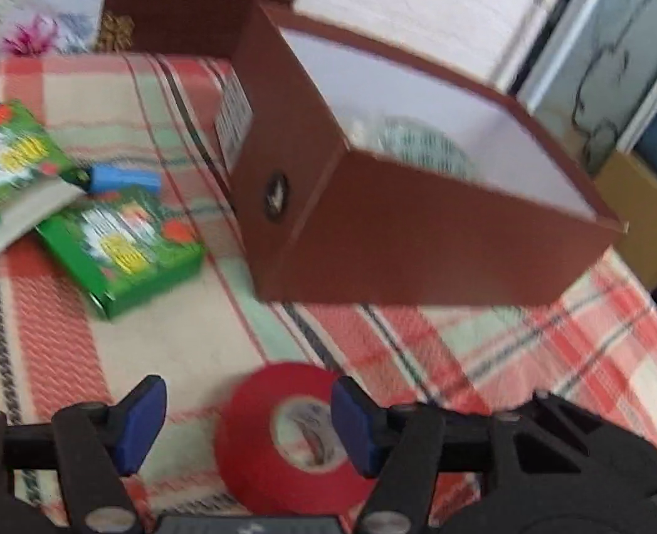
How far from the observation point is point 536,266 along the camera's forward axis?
0.984 feet

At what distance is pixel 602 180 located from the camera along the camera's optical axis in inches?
47.77

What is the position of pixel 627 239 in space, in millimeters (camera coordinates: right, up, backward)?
(895, 83, -1179)

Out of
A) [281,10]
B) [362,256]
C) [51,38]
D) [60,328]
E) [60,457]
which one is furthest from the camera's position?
[51,38]

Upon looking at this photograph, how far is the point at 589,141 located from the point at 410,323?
1260 millimetres

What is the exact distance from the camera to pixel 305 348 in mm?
229

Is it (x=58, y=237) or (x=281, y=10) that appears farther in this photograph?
(x=281, y=10)

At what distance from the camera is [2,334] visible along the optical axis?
15.5cm

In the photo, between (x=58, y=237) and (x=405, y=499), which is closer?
(x=405, y=499)

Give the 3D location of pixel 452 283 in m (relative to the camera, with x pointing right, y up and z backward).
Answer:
(0.077, -0.010, -0.283)

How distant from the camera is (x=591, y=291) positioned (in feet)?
1.48

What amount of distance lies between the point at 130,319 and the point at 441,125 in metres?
0.33

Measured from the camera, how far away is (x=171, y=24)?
1.262 feet

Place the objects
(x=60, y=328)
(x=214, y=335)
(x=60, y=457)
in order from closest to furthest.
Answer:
(x=60, y=457) → (x=60, y=328) → (x=214, y=335)

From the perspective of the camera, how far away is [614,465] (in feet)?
0.50

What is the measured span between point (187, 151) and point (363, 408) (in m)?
0.24

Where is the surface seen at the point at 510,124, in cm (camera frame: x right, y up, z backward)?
(18.1, 13.7, -41.9)

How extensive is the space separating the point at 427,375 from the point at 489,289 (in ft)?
0.29

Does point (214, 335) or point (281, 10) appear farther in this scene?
point (281, 10)

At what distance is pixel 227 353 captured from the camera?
0.20 m

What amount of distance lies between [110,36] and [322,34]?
0.20m

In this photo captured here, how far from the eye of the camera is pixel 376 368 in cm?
24.0

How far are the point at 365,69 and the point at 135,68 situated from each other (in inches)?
7.55
